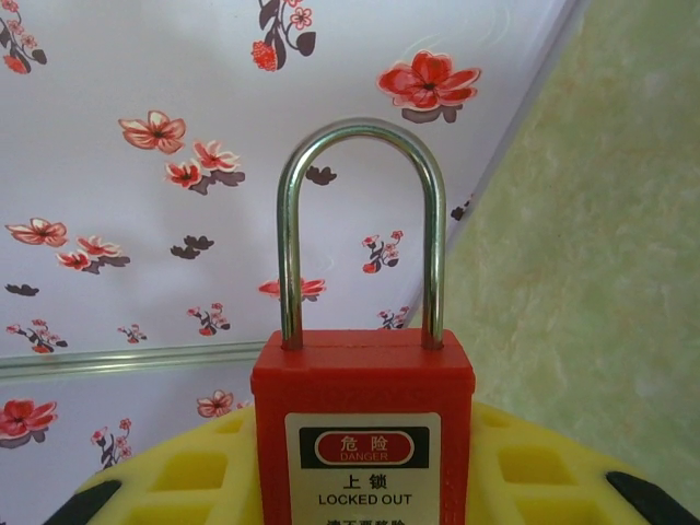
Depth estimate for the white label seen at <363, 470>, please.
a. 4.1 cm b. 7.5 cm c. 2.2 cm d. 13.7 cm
b.
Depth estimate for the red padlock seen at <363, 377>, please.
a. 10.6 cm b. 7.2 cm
b.
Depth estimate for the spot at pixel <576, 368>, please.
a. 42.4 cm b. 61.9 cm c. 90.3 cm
a.
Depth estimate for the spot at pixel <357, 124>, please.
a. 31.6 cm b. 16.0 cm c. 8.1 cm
c.
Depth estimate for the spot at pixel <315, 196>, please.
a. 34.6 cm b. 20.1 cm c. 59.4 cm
c.
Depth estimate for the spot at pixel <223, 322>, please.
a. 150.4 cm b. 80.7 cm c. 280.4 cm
b.
